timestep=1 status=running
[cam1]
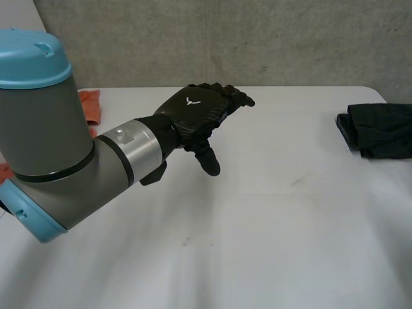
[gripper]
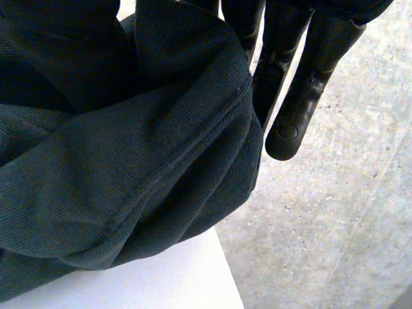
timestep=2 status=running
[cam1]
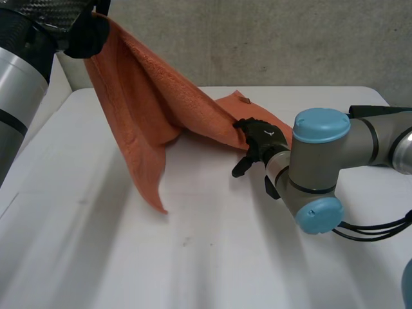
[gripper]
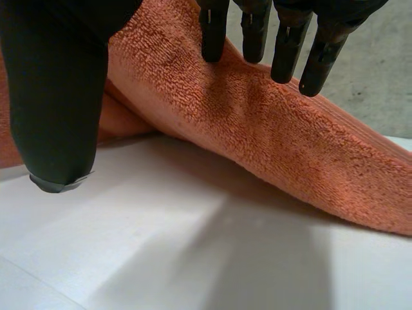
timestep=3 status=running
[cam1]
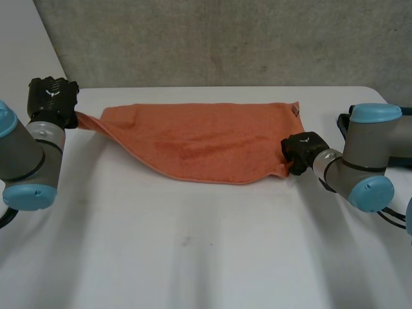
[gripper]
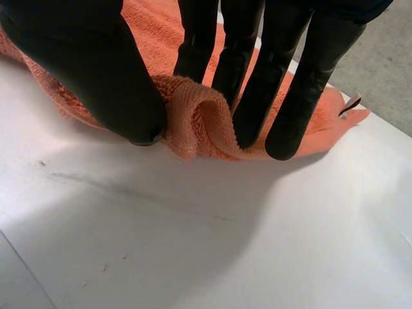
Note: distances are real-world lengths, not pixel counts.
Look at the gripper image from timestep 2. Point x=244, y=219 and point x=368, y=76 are 46.1cm apart.
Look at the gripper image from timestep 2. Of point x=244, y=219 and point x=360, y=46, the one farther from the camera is point x=360, y=46.
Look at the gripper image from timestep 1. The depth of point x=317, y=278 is 71.9cm.
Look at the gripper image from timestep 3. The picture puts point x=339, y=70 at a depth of 48.4cm.
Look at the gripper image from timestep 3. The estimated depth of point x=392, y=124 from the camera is 46.3cm.
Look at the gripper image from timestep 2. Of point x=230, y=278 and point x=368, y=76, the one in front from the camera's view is point x=230, y=278.
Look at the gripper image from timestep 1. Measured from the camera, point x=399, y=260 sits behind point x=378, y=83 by 19.1cm.
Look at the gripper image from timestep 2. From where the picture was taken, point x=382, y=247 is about 18.0cm away.
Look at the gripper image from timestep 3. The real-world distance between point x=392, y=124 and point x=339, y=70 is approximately 14.0cm.
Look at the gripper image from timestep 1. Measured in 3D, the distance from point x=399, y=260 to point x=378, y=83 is 54.9cm.
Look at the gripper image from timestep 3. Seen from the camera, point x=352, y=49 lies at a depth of 46.1cm.
